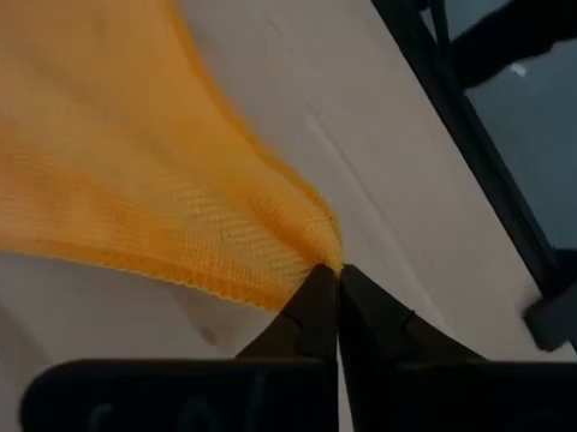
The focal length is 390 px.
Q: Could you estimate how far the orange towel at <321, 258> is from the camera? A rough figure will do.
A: 0.11 metres or so.
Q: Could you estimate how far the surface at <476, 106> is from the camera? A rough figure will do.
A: 0.19 metres or so.
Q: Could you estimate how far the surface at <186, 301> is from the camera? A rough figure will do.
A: 0.15 metres or so.
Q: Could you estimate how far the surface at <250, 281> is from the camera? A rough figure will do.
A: 0.11 metres or so.
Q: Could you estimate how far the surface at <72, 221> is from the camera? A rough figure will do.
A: 0.12 metres or so.
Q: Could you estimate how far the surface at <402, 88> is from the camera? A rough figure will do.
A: 0.18 metres or so.
